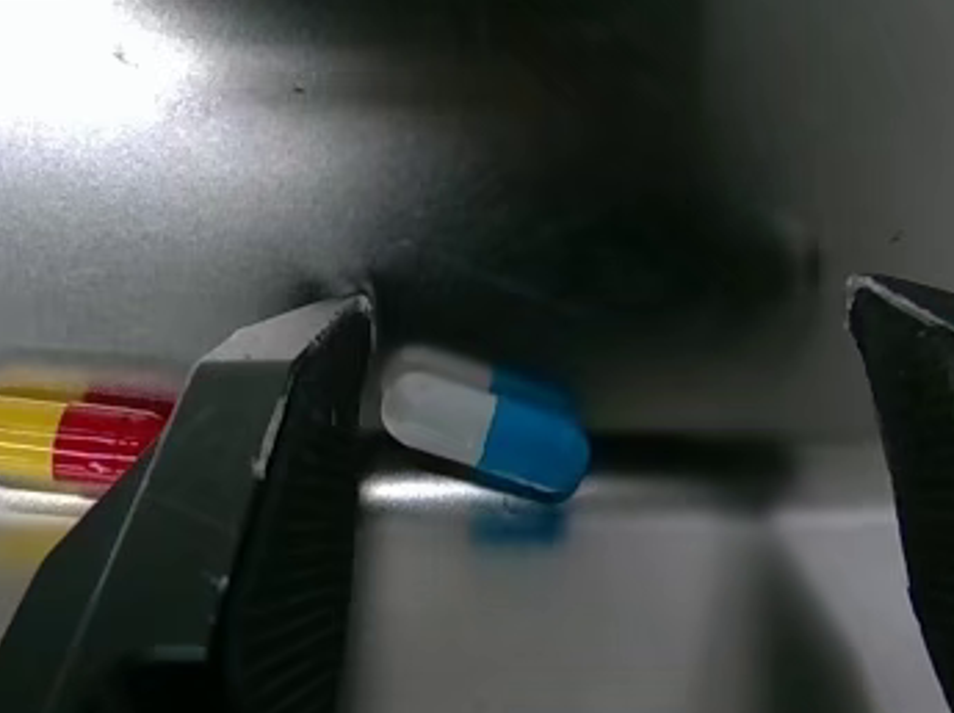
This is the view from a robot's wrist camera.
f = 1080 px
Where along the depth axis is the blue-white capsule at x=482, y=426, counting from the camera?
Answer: 0.103 m
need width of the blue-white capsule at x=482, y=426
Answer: 0.010 m
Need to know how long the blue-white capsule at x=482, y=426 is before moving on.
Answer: 0.021 m
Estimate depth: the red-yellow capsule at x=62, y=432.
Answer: 0.099 m
